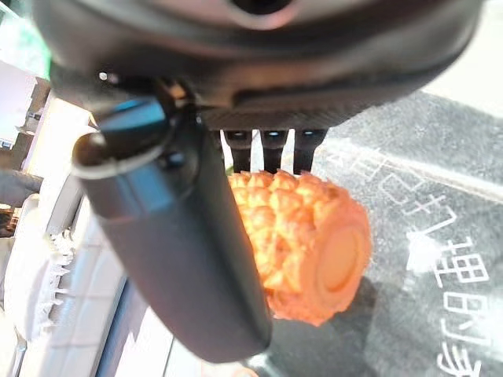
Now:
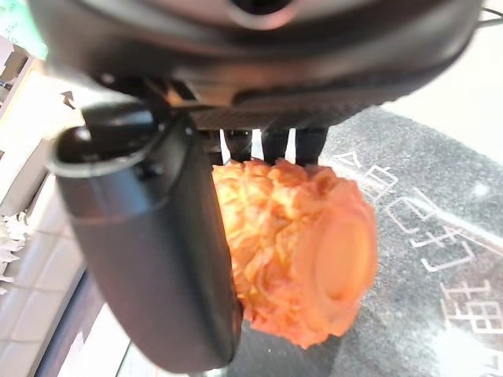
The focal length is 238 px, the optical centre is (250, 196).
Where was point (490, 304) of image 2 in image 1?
[473, 257]
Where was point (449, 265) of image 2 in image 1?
[435, 227]
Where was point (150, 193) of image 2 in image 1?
moved
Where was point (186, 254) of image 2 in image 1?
on the gripper
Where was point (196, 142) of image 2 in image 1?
on the gripper
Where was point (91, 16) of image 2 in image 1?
on the gripper
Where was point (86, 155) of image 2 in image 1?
on the gripper
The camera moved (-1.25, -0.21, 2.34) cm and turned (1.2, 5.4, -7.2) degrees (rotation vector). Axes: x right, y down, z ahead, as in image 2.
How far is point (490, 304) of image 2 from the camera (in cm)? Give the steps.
Match in image 1: (473, 257)
Lens distortion: small
Without the rotation = (473, 257) rotated by (-1.2, -5.4, 7.2) degrees = (427, 282)
Parallax in x = 427 - 490 = -63 px
Pixels from centre = 427 - 250 = 177 px
Depth = (focal length * move right - pixels from centre * move ahead) / parallax = (238 * (-1.25) - 177 * 2.34) / (-63) = (-297.5 - 414.18) / (-63) = -711.68 / (-63) = 11.3 cm
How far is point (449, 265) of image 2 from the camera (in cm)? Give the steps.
Match in image 1: (435, 227)
Lens distortion: small
Without the rotation = (435, 227) rotated by (-1.2, -5.4, 7.2) degrees = (397, 250)
Parallax in x = 397 - 449 = -52 px
Pixels from centre = 397 - 250 = 147 px
Depth = (focal length * move right - pixels from centre * move ahead) / parallax = (238 * (-1.25) - 147 * 2.34) / (-52) = (-297.5 - 343.98) / (-52) = -641.48 / (-52) = 12.3 cm
